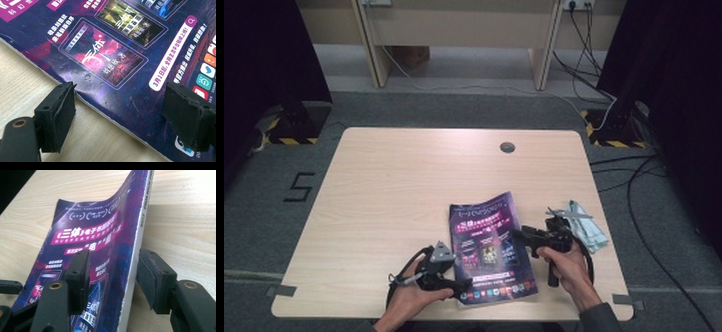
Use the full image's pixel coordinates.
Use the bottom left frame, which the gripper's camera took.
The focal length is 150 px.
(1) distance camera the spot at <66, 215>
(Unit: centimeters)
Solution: 24.6 centimeters or so.
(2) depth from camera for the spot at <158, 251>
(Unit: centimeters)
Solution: Roughly 14.9 centimeters from the viewpoint.
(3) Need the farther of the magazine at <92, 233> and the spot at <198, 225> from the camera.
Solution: Farther: the magazine at <92, 233>
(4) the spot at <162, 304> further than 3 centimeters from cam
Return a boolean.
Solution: True
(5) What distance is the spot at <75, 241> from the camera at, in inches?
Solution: Its depth is about 8.3 inches.
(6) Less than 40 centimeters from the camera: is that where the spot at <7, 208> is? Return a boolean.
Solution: False
